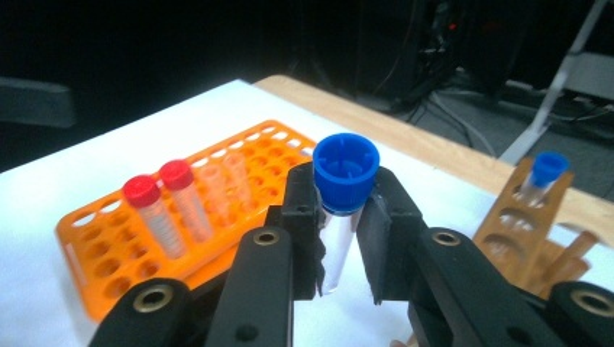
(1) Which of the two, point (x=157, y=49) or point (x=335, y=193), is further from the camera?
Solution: point (x=157, y=49)
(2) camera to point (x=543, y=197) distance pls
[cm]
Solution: 21.6
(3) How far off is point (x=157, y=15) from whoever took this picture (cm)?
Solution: 97.3
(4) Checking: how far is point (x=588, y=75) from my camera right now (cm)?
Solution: 125.6
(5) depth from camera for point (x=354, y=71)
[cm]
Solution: 154.8
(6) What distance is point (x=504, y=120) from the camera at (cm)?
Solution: 159.6
